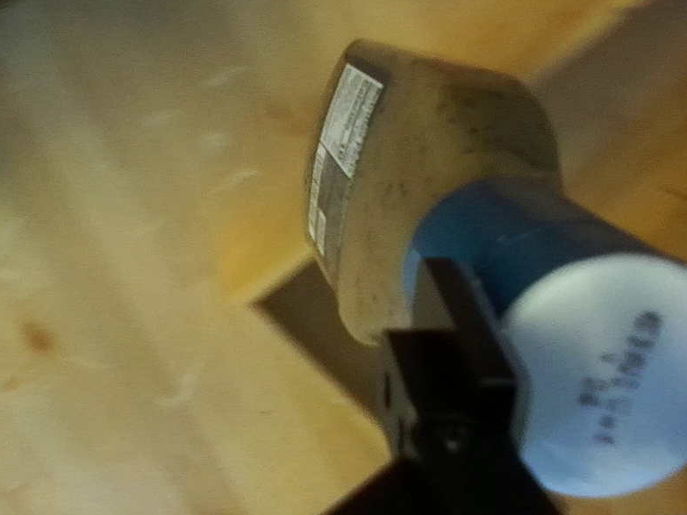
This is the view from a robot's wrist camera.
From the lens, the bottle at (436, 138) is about 22.0 cm away.
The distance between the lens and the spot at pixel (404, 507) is 11.8 cm.
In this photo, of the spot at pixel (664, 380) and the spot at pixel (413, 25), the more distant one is the spot at pixel (413, 25).
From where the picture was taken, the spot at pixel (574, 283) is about 15.1 cm away.
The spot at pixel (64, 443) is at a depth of 49.4 cm.
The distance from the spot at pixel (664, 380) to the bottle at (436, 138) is 8.5 cm.
